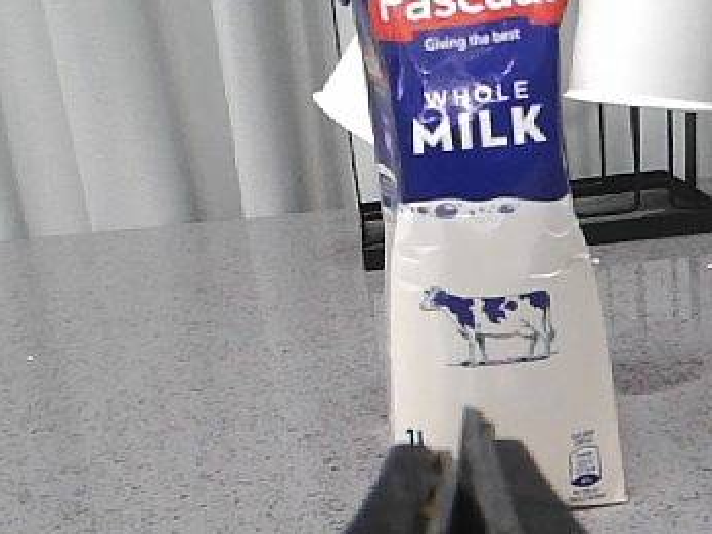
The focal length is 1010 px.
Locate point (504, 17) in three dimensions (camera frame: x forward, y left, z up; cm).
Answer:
(26.9, -4.0, 6.7)

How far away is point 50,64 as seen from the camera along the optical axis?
0.742 metres

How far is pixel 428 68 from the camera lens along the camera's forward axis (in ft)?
0.900

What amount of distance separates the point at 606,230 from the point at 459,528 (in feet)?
1.734

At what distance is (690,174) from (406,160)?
1.397ft

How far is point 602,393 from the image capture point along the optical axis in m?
0.306

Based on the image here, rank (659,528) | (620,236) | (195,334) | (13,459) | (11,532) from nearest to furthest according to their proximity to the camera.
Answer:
(659,528) → (11,532) → (13,459) → (195,334) → (620,236)

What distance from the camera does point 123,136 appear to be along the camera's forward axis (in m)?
0.756

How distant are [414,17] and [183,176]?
0.521m

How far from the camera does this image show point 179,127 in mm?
763

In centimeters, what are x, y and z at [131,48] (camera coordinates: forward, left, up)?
(73.7, 15.7, 15.4)

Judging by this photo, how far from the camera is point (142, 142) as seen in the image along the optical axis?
756 mm

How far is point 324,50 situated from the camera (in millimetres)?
739

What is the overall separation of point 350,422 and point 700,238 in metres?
0.298

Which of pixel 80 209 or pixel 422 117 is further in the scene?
pixel 80 209

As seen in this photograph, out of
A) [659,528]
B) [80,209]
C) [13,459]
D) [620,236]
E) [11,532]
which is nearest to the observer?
[659,528]

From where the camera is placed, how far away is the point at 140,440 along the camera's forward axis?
0.414 m

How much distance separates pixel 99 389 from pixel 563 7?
0.965 ft

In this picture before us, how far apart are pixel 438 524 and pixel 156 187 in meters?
0.698

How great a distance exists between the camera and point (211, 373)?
47.5 cm

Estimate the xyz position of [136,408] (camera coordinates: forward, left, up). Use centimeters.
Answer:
(44.7, 9.4, -6.1)

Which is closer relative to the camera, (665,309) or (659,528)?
(659,528)

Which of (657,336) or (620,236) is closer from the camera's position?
(657,336)
